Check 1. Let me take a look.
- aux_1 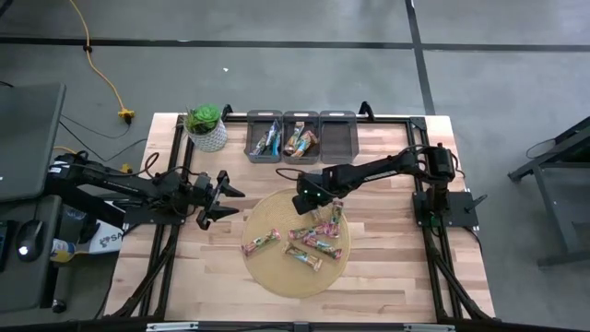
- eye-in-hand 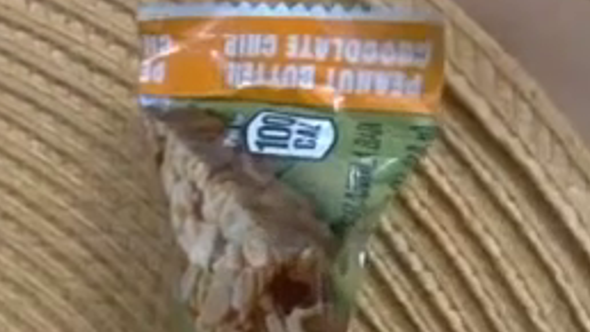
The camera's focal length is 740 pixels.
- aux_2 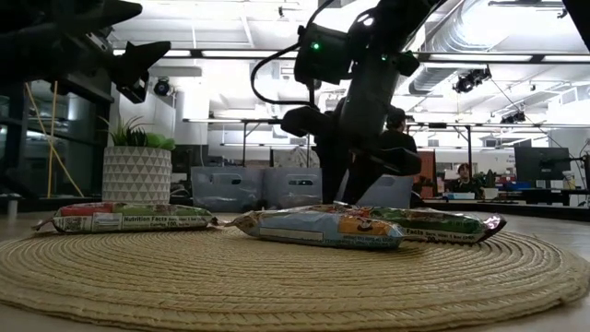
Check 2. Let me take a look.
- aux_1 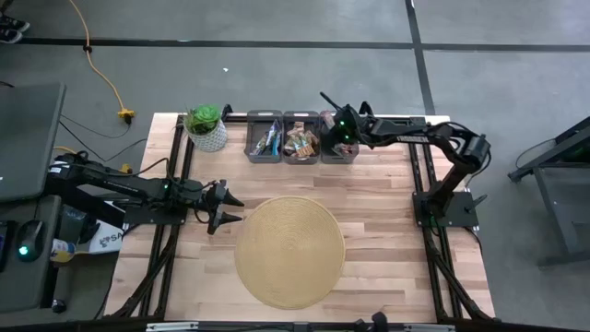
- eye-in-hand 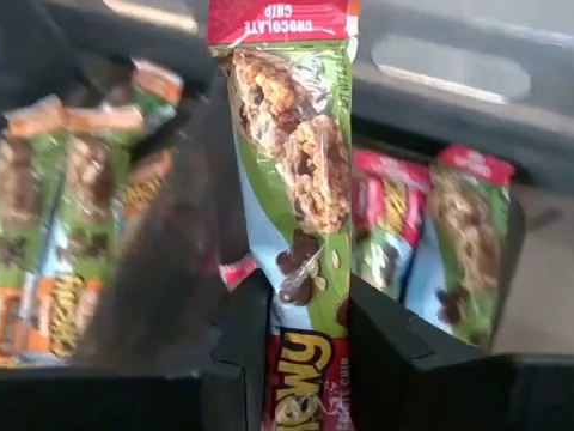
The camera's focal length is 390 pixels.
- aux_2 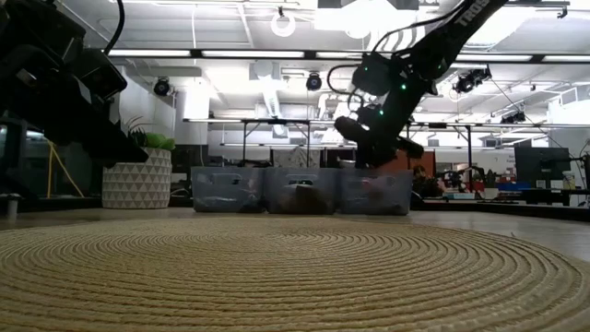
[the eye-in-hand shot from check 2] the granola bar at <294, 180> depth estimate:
99 mm
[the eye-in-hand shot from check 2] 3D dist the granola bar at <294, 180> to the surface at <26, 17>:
198 mm
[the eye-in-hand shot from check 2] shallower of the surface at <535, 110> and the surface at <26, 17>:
the surface at <535, 110>
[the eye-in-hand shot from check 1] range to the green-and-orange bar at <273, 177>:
94 mm
